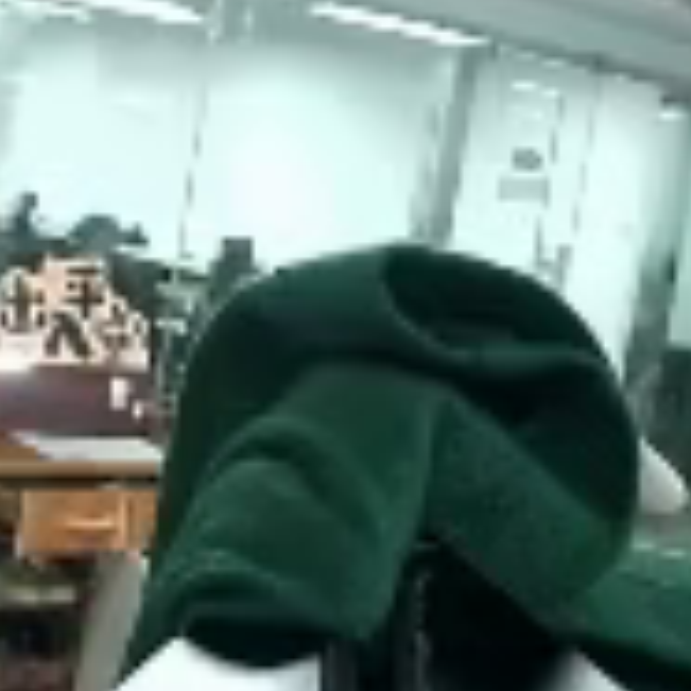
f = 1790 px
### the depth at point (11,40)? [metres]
approx. 3.19 m

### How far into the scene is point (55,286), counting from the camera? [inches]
approx. 128 in

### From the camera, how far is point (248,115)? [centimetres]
approx. 349 cm

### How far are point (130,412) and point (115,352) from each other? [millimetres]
approx. 117 mm

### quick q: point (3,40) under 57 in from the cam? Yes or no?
no

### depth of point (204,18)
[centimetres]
approx. 341 cm

